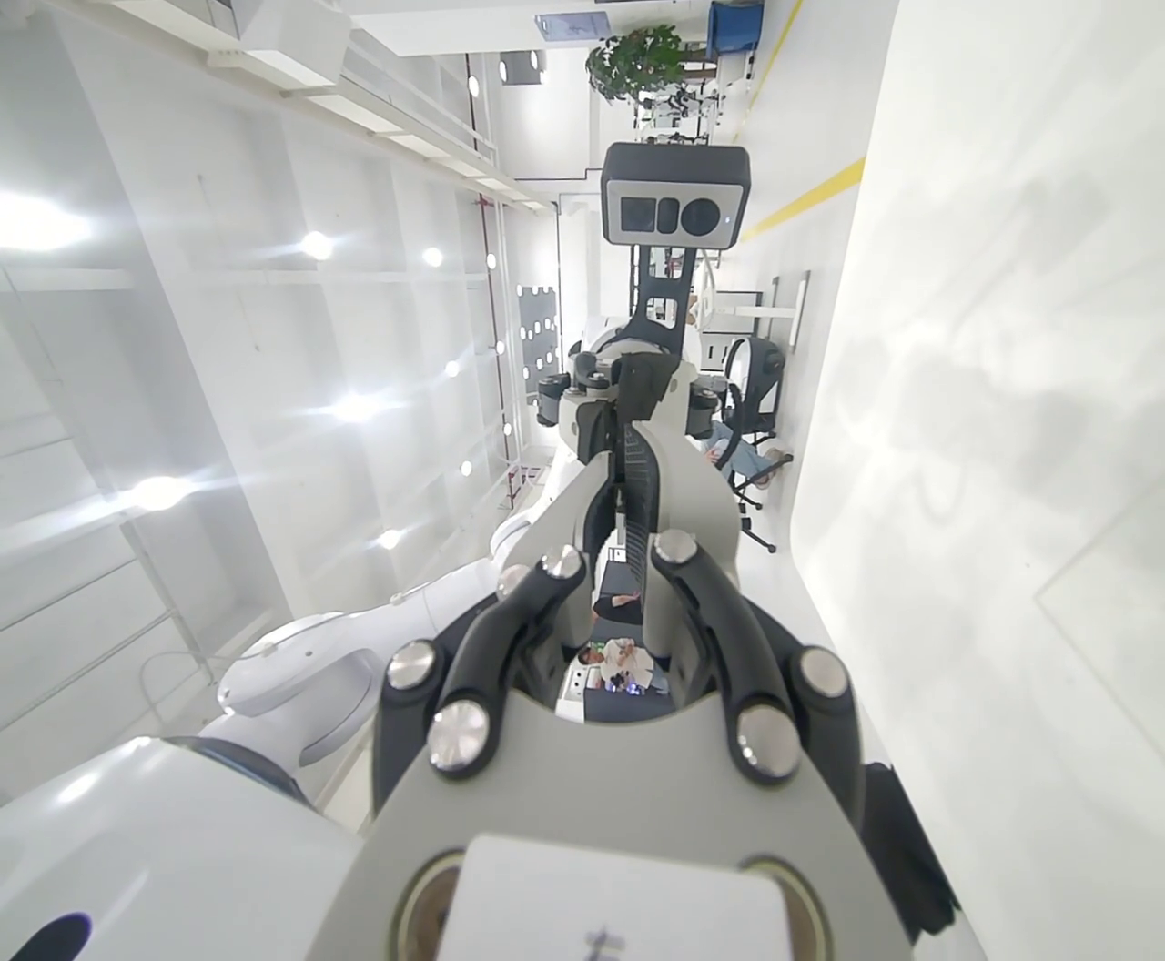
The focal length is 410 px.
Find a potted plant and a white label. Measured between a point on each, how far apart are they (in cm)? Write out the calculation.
Potted plant: pixel (644, 61), depth ≈ 417.6 cm
White label: pixel (528, 899), depth ≈ 4.4 cm
Difference across the image ≈ 406.5 cm
Depth difference = 417.6 − 4.4 = 413.2 cm
Total distance = √(difference across the image² + depth difference²) = √(406.5² + 413.2²) = 579.6 cm
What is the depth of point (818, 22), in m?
2.537
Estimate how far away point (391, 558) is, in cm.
484.0
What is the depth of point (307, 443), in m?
3.961
